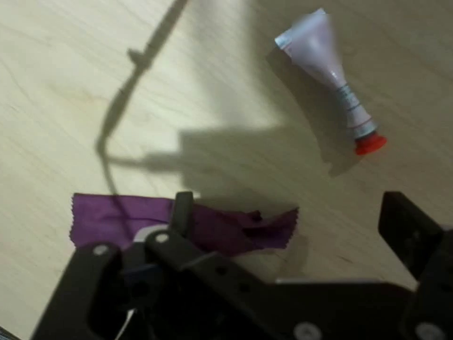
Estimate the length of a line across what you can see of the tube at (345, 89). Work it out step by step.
Physical size: about 8.1 cm
Edges: (296, 22), (385, 143)
Apparent size = sqrt((385 - 296)^2 + (143 - 22)^2) = 150 px
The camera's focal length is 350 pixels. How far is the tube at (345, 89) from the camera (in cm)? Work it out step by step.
Depth = focal length * physical size / apparent size = 350 * 8.1 / 150 = 18.9 cm
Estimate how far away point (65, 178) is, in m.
0.272
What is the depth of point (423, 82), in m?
0.185
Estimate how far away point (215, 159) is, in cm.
23.3
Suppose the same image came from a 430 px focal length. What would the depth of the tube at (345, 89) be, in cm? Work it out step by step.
Depth = focal length * physical size / apparent size = 430 * 8.1 / 150 = 23.2 cm
